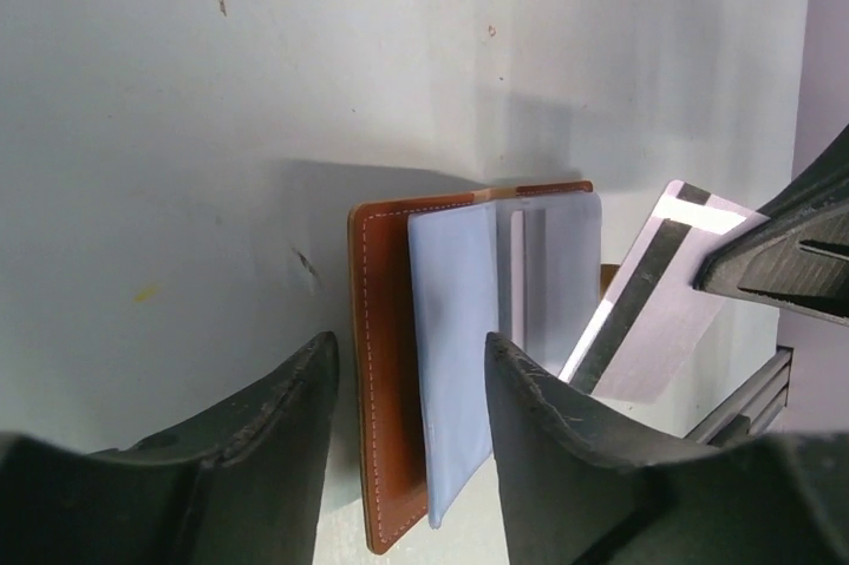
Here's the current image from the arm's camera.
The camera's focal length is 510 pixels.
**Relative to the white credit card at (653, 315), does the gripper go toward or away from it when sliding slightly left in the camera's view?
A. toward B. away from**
B

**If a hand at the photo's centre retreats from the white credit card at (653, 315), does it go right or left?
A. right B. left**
B

